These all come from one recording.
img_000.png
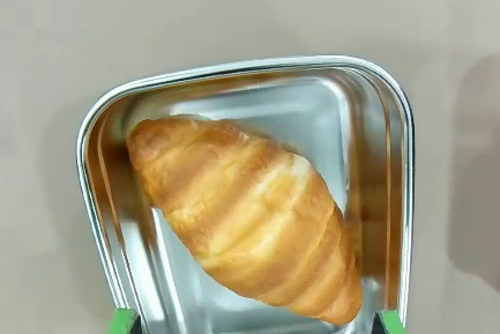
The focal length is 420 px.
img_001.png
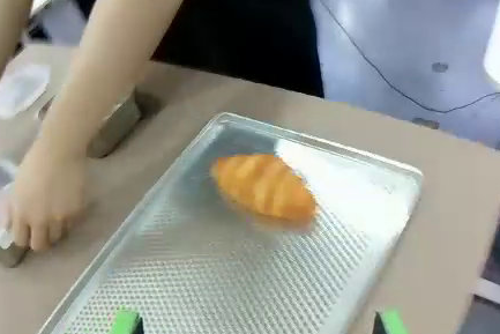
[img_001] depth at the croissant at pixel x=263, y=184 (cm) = 45.6
